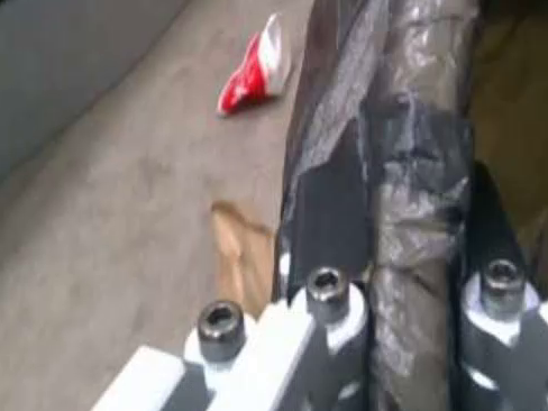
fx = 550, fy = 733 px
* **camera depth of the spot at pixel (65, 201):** 0.741 metres
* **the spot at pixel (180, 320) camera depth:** 0.617 metres
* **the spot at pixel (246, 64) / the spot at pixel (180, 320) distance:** 0.325 metres
